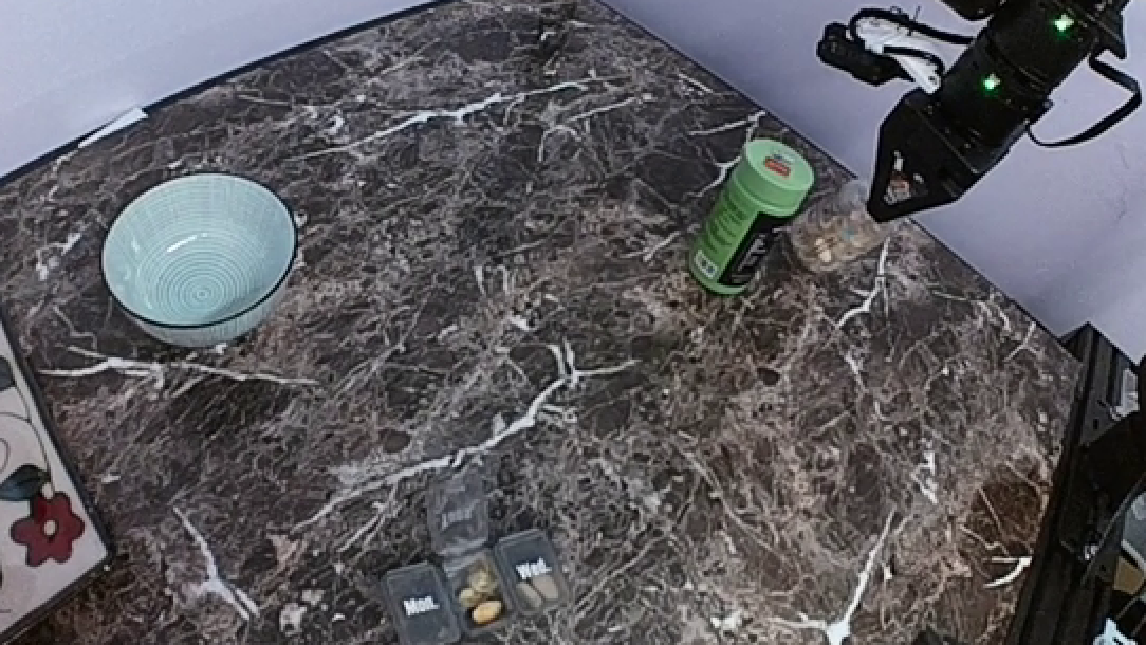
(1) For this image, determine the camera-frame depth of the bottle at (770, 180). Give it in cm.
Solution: About 44.4 cm.
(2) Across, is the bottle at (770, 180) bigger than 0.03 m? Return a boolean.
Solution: true
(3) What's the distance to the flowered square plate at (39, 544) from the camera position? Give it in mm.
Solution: 255 mm, roughly.
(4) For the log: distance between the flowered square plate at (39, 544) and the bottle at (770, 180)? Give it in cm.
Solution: 45.8 cm or so.
